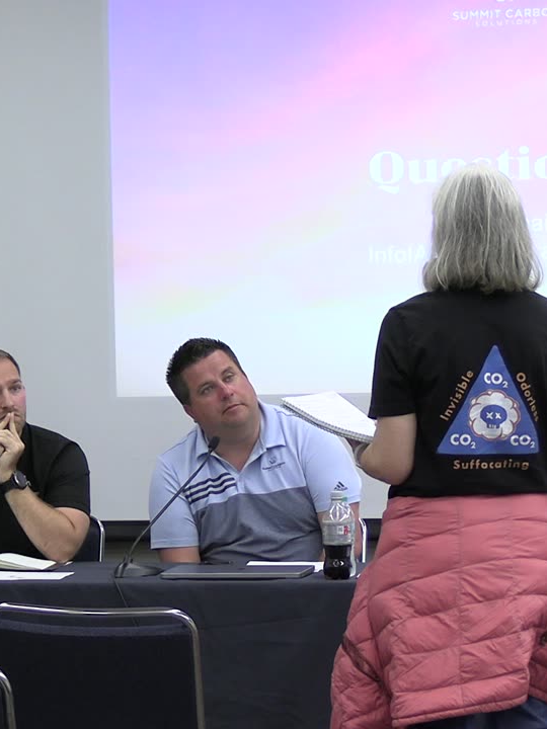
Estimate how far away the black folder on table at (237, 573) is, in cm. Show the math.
Edges: (160, 572), (314, 571)
Physical span ≈ 33.7 cm
Apparent span = √((314 - 160)² + (572 - 571)²) = 154 px
Focal length ≈ 2510 px
Distance = focal length · physical span / apparent span = 2510 · 33.7 / 154 = 549.3 cm
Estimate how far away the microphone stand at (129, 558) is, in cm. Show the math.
Edges: (218, 437), (124, 577)
Physical span ≈ 38.8 cm
Apparent span = √((218 - 124)² + (577 - 437)²) = 169 px
Distance = focal length · physical span / apparent span = 2510 · 38.8 / 169 = 576.3 cm
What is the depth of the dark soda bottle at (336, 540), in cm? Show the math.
Edges: (336, 489), (342, 580)
Physical span ≈ 19.2 cm
Apparent span = √((342 - 336)² + (580 - 489)²) = 91 px
Distance = focal length · physical span / apparent span = 2510 · 19.2 / 91 = 529.6 cm
